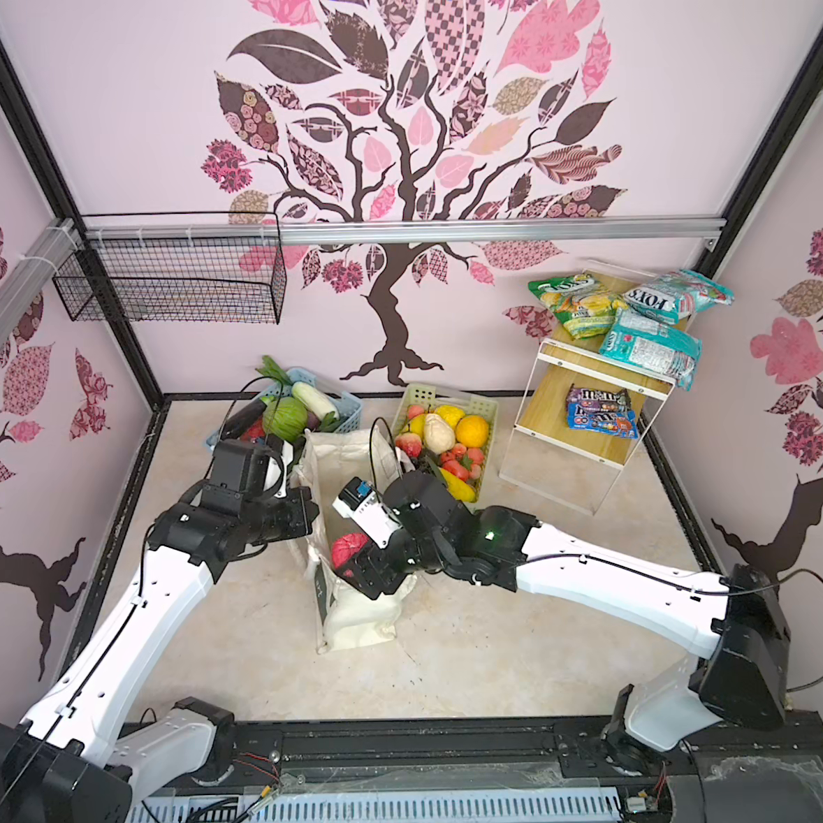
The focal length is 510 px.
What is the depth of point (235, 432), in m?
1.05
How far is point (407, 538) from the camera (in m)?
0.63
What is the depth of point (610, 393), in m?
0.98
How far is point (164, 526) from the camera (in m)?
0.52
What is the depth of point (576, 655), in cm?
85.4
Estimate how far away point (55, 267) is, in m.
0.82
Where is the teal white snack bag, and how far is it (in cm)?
(677, 297), 83.5 cm
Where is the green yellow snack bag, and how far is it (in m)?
(582, 305), 0.861 m
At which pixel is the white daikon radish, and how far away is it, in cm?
(321, 404), 115.3 cm
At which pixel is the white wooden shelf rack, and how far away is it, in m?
(610, 359), 0.782 m
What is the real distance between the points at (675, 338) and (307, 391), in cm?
71.8
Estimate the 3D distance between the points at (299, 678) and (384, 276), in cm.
77.2
